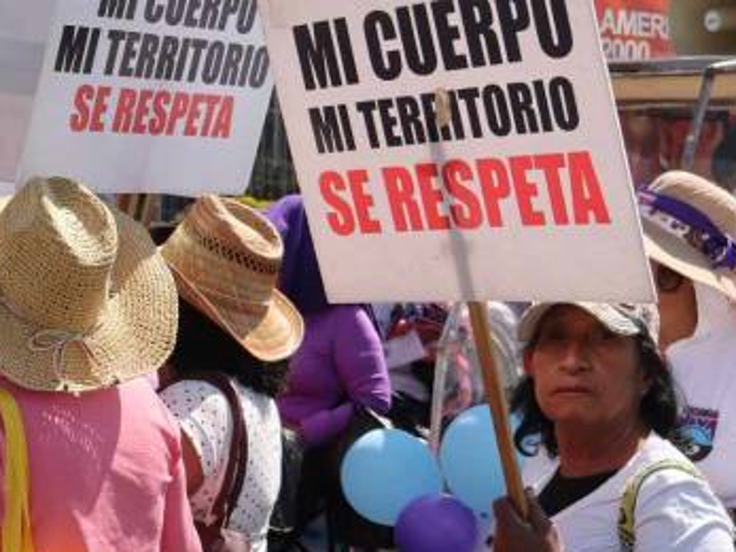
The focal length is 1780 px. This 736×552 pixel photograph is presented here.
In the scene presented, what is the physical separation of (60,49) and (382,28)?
1290 millimetres

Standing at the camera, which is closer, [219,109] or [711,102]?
[219,109]

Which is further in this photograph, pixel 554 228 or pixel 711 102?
pixel 711 102

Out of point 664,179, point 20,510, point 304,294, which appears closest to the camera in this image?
point 20,510

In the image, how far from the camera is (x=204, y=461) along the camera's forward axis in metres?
3.49

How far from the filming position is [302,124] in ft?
10.1

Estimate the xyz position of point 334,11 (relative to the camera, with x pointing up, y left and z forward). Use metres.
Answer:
(0.44, 0.06, 2.98)

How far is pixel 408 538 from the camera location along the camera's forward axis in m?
5.55

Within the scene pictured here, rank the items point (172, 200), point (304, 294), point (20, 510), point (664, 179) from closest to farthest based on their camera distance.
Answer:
1. point (20, 510)
2. point (664, 179)
3. point (304, 294)
4. point (172, 200)

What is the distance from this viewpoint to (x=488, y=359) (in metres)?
2.81

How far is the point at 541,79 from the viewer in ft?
8.95

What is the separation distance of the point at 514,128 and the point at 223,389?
1.06m

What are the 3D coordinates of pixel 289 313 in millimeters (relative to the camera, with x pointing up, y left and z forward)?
(-83, 175, 4011)

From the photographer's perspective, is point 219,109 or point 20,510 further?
point 219,109

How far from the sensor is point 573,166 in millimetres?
2730

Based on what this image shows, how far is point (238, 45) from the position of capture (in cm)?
447

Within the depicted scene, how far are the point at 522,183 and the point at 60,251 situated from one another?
716mm

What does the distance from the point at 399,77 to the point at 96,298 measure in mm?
627

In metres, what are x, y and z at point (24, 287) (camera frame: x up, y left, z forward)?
(-0.02, 0.52, 2.68)

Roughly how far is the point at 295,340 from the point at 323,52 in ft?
3.08

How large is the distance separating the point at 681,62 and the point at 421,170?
3.65 m

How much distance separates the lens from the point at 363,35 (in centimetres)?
295

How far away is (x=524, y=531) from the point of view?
269 cm
